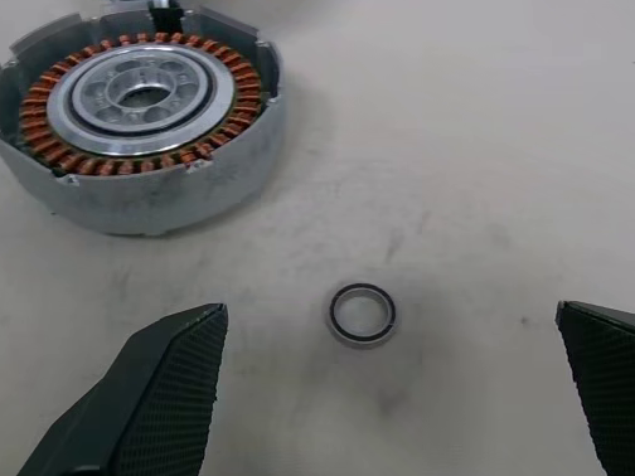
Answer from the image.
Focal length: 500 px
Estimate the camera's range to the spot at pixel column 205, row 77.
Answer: About 17.0 cm
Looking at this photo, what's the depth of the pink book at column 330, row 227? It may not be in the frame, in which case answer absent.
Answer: absent
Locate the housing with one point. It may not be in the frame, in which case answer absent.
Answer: column 132, row 120
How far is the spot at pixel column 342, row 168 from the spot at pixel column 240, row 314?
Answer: About 6.6 cm
